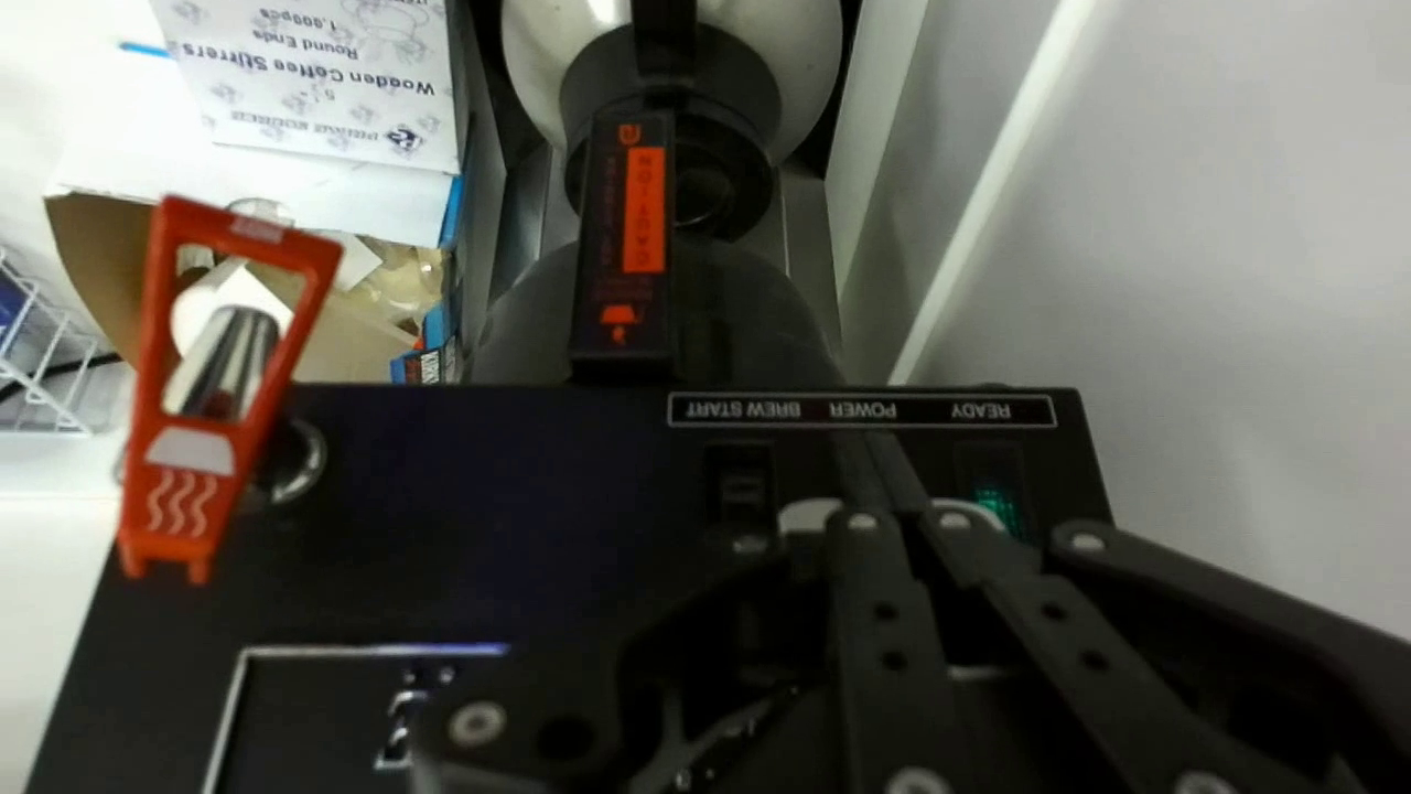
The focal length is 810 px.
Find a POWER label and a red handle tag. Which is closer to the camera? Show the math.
POWER label: pixel (862, 409), depth ≈ 19.5 cm
Red handle tag: pixel (222, 397), depth ≈ 13.6 cm
Comparison: 13.6 < 19.5
Closer: red handle tag
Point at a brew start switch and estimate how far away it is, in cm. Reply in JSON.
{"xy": [740, 485], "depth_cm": 18.3}
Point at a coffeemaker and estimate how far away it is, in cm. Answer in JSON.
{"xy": [486, 518], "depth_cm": 17.6}
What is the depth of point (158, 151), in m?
0.49
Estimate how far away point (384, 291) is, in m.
0.69
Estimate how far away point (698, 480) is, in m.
0.18
